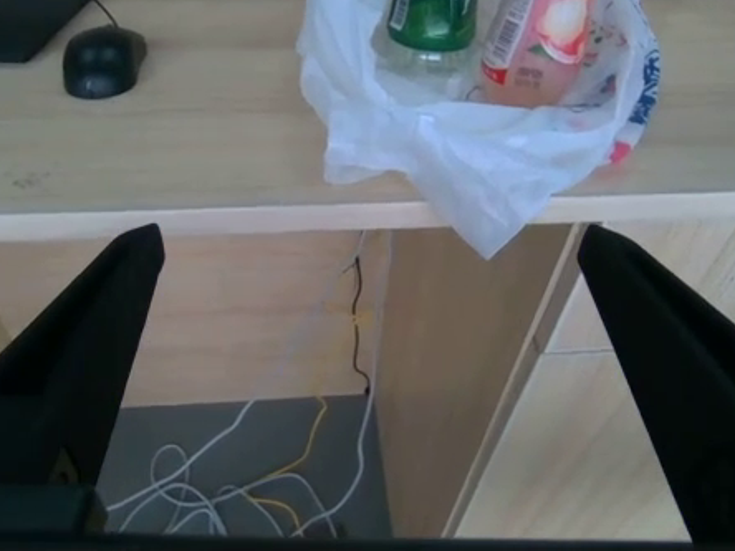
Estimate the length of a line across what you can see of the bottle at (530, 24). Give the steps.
Real span ≈ 5.6 cm
Opposite edges: (497, 16), (586, 38)
Apparent span = √((586 − 497)² + (38 − 16)²) = 92 px
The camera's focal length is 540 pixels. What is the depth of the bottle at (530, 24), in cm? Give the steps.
Depth = focal length × real span ÷ apparent span = 540 × 5.6 ÷ 92 = 32.9 cm
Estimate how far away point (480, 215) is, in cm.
26.7
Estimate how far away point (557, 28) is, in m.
0.329
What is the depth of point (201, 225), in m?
0.291
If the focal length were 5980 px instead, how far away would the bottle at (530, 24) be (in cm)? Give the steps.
Depth = focal length × real span ÷ apparent span = 5980 × 5.6 ÷ 92 = 364.0 cm
